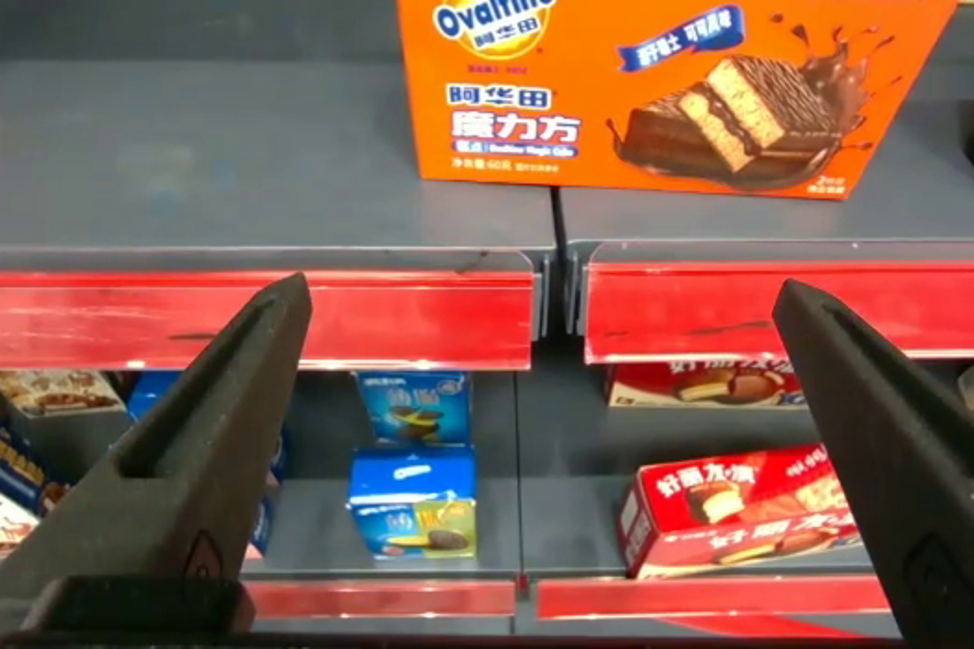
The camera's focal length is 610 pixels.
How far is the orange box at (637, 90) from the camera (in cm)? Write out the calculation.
Actual size ≈ 16.9 cm
Opposite edges: (410, 90), (906, 90)
Apparent size = 906 − 410 = 496 px
Distance from the camera = focal length × actual size ÷ apparent size = 610 × 16.9 ÷ 496 = 20.8 cm
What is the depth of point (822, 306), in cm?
11.2
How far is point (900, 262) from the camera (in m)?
0.23
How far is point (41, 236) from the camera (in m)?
0.23
